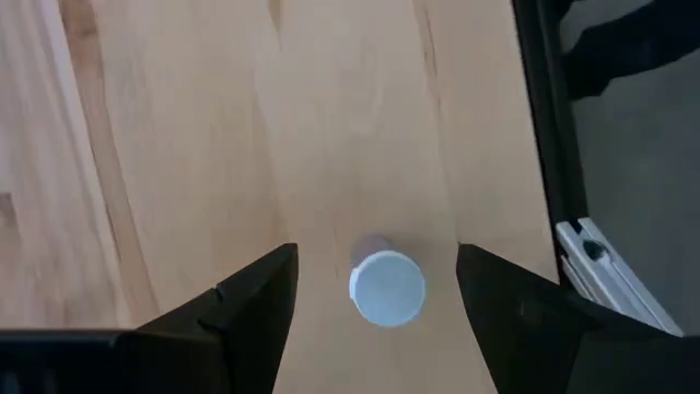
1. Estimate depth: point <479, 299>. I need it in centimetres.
9.2 centimetres
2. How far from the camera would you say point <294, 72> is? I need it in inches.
7.5 inches
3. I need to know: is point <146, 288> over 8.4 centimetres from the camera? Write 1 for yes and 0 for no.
1
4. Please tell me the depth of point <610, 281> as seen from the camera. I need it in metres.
0.191 metres
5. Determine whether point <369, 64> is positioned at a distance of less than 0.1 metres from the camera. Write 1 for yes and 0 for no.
0
